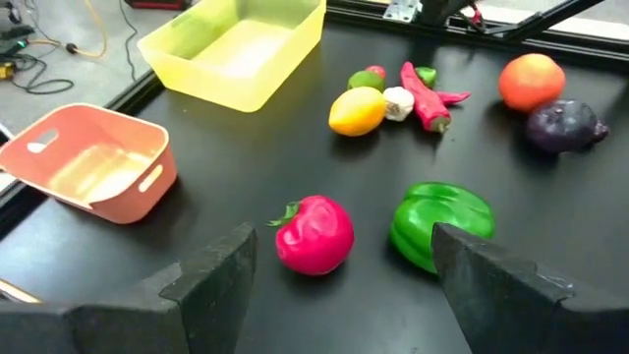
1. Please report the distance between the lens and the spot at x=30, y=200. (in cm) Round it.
35
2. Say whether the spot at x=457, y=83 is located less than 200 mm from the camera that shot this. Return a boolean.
false
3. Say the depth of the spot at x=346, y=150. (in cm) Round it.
40
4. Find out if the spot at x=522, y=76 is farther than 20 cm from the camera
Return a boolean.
true
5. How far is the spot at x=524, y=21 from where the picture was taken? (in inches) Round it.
20
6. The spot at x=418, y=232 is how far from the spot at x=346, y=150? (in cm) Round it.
16
